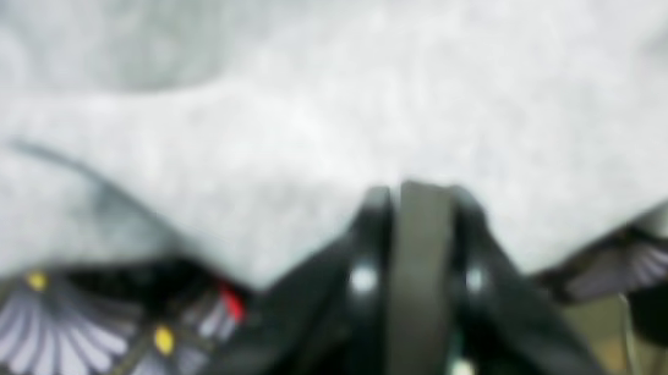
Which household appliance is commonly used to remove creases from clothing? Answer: An iron
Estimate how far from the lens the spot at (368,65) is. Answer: around 13.0 cm
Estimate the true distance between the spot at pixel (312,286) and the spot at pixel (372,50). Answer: around 5.4 cm
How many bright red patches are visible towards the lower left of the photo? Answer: One
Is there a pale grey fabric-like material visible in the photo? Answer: Yes, there is.
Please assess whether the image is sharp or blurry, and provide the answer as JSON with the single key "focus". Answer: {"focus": "blurry"}
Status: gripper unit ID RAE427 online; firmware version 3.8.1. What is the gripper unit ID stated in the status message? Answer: RAE427
